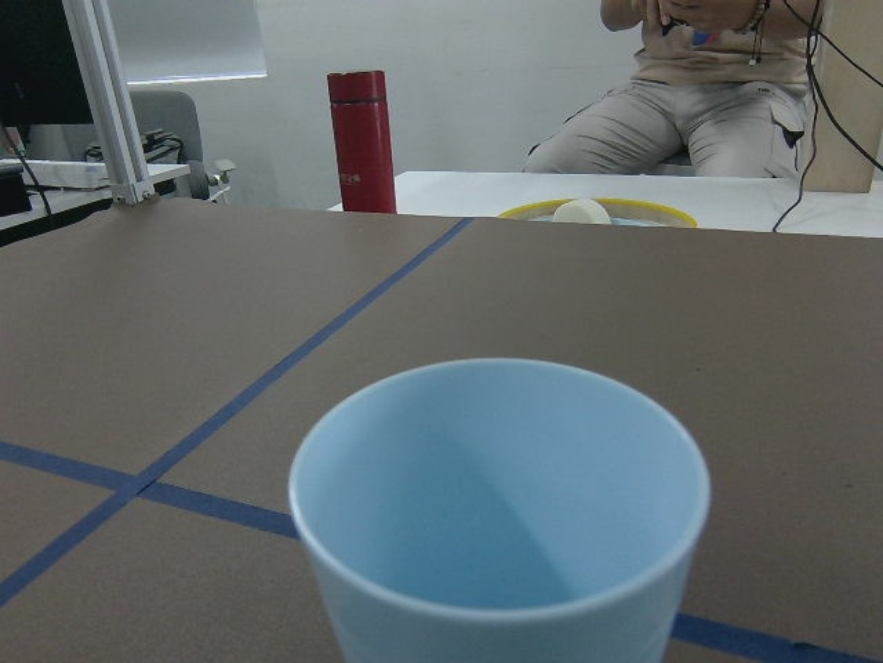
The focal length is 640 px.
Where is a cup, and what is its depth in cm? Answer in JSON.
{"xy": [494, 510], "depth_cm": 16.6}
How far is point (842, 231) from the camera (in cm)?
81.7
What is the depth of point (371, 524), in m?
0.149
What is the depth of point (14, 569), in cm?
22.4
